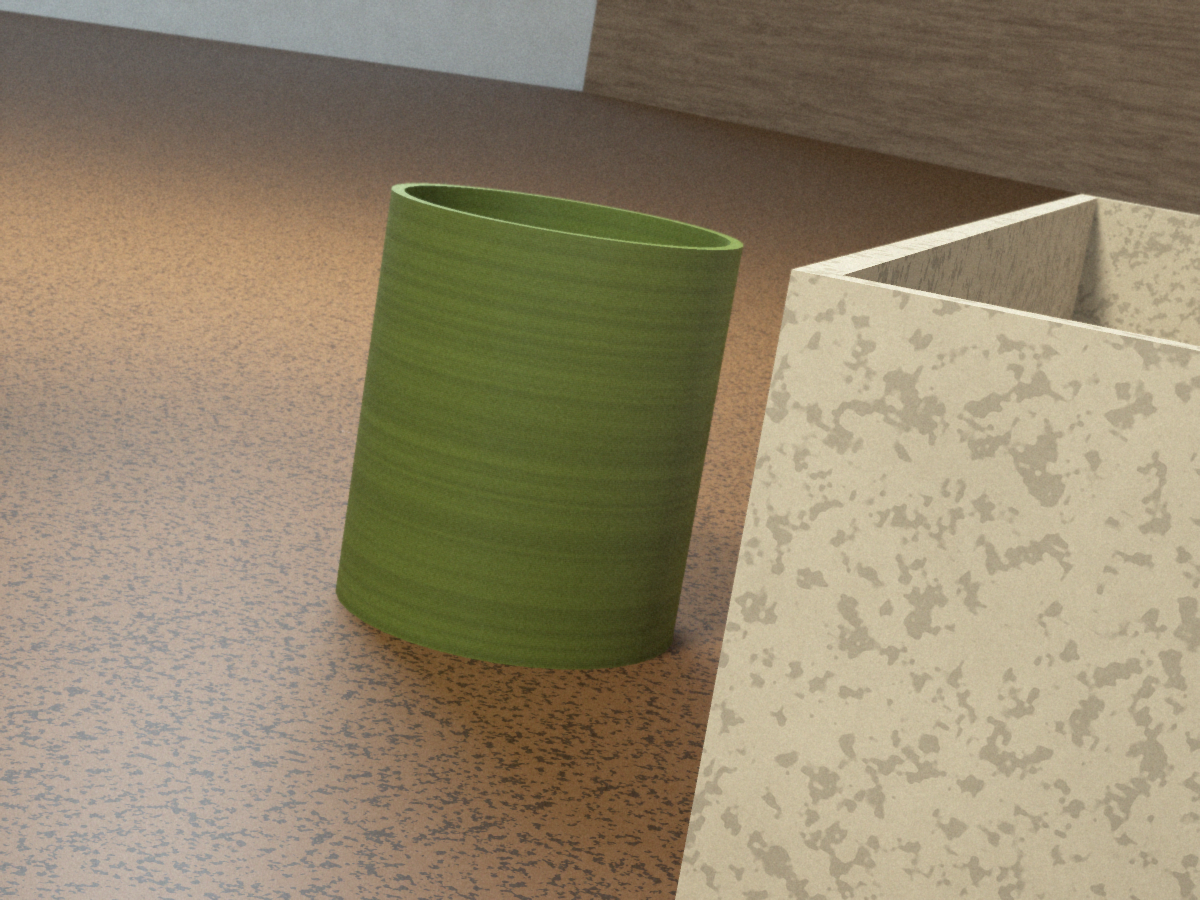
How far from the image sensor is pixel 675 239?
49.8cm

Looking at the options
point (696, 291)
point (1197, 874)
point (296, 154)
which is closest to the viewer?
point (1197, 874)

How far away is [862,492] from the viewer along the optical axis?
0.24 m

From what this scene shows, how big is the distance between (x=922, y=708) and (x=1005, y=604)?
0.02m

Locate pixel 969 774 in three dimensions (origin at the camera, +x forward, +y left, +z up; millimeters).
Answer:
(239, -46, -40)

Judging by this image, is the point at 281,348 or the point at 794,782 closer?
the point at 794,782

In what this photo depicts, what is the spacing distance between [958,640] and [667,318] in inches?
8.30

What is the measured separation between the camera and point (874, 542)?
239mm

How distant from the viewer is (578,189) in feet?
5.88

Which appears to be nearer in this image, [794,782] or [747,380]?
[794,782]

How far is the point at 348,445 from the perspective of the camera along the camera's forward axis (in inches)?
25.06

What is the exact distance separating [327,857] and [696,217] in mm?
1406

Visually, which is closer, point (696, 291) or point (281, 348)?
point (696, 291)

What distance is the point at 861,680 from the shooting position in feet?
0.79

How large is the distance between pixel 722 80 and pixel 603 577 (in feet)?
12.75

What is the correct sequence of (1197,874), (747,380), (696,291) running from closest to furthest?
(1197,874) < (696,291) < (747,380)

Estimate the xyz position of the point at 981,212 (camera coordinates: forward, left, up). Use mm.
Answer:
(2470, -485, 302)

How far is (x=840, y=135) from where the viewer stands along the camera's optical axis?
3977mm

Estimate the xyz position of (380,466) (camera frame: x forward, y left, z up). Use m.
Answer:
(0.455, 0.051, -0.004)

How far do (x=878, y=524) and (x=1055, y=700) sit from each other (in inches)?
1.18

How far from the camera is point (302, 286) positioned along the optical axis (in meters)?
0.95

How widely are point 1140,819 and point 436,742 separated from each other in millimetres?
188

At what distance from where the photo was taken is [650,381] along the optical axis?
1.448ft
